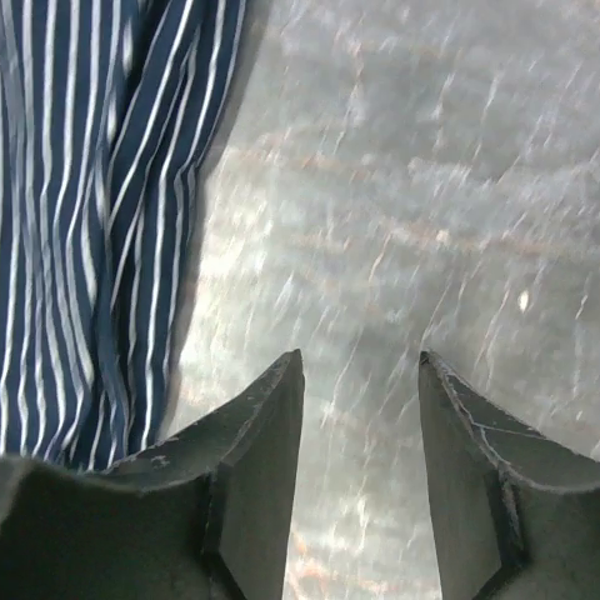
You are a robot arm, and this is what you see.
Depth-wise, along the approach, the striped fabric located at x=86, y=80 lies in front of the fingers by 8.2cm.
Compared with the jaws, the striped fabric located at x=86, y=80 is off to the left.
